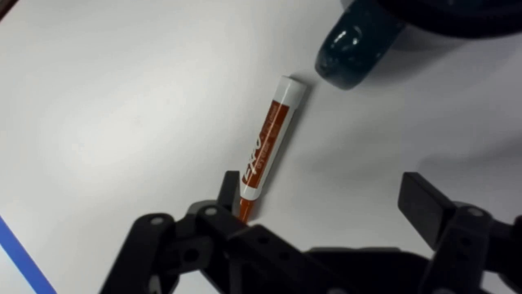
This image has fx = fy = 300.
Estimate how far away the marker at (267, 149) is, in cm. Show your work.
Actual span ≈ 1.6 cm
Edge pixels: (255, 144), (276, 153)
Apparent span = sqrt((276 - 255)^2 + (153 - 144)^2) = 23 px
Depth = focal length * actual span / apparent span = 300 * 1.6 / 23 = 20.9 cm
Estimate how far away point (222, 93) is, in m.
0.224
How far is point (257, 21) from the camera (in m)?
0.208
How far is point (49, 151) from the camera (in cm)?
26.8
